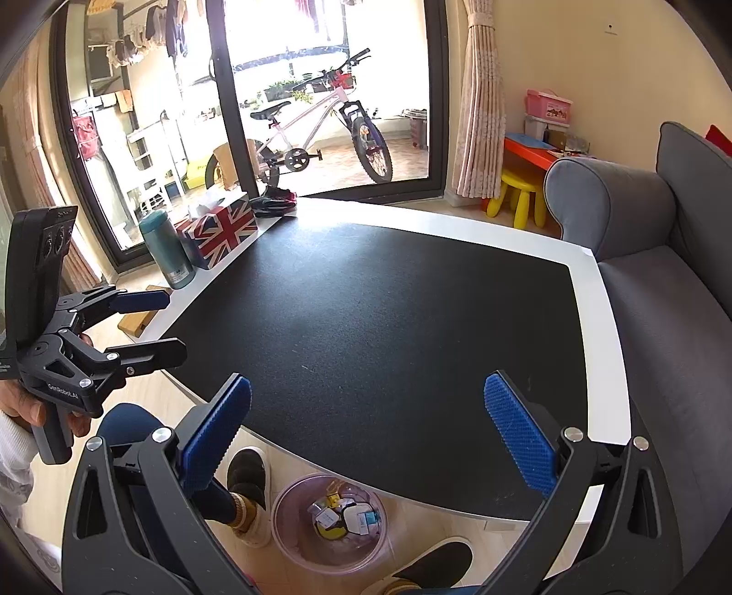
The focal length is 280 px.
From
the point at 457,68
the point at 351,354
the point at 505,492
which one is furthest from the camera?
the point at 457,68

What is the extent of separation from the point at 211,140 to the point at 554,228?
317.3cm

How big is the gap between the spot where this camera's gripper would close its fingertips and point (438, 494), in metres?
0.190

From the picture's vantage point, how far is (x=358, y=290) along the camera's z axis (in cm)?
43.3

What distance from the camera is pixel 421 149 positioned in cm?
236.1

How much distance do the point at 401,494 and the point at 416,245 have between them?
0.412 m

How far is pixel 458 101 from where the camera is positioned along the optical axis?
1.118 meters

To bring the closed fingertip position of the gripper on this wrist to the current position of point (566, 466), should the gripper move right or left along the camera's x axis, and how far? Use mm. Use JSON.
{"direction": "right", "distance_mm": 52}

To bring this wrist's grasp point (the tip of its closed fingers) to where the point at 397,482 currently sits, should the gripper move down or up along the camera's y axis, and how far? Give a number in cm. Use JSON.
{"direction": "down", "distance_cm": 14.4}

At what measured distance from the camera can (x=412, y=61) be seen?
1247 millimetres

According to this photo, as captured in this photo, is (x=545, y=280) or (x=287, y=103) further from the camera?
(x=287, y=103)

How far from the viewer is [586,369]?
0.285 m

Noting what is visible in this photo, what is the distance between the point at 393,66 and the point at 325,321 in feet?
5.557

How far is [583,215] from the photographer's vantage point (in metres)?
0.475

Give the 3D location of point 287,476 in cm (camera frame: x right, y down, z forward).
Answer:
(-20.2, 46.7, 60.6)

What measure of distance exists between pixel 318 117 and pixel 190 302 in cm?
148.4

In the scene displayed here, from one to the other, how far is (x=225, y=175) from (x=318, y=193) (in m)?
0.592

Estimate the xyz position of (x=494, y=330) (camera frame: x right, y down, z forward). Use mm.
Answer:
(176, 46, 354)

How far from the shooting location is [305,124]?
146.0 centimetres

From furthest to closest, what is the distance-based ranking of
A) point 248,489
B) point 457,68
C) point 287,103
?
point 287,103, point 457,68, point 248,489

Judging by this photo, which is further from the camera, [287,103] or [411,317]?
[287,103]

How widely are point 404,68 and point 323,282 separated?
5.335 ft

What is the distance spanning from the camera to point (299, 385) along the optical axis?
0.320m

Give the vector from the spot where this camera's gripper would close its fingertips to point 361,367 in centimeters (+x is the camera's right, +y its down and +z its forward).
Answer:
(-0.6, 4.9, 20.5)

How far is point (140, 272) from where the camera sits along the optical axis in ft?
4.641

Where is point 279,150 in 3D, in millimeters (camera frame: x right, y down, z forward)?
(-529, -900, 1513)

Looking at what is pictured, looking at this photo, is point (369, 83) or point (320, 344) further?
point (369, 83)
